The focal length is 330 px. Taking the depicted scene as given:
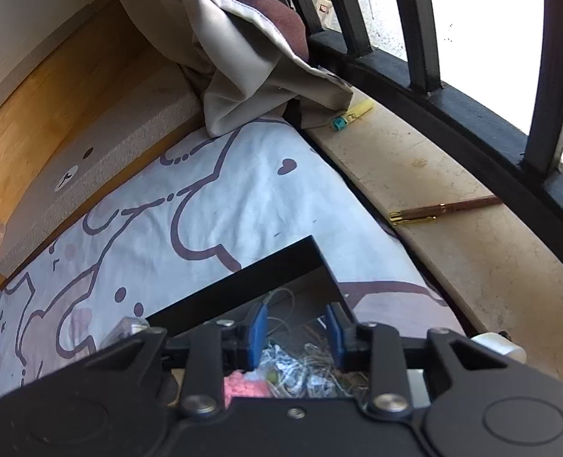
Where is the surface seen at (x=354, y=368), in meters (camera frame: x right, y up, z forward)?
(0.022, -0.042, 0.091)

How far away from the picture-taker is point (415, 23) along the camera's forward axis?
228 millimetres

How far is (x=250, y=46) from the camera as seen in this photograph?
1.217 feet

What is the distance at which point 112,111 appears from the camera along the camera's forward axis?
574 mm

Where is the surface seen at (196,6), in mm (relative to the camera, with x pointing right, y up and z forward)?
(-103, 261, 311)

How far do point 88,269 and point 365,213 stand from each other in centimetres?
39.3

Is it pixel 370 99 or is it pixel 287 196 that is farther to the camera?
pixel 370 99

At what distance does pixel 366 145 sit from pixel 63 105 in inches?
28.52

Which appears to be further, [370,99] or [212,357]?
[370,99]

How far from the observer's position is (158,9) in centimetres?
46.7

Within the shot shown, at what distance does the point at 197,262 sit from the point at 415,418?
32.0 centimetres

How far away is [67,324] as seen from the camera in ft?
1.238

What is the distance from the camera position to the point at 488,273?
0.916 feet

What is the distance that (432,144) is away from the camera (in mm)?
388

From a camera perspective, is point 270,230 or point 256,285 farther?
point 270,230

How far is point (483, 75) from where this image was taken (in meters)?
0.228

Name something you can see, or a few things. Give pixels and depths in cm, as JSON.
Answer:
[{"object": "pen", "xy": [444, 210], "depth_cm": 33.0}, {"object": "sill", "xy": [488, 275], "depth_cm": 27.8}]

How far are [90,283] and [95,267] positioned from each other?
2.6cm
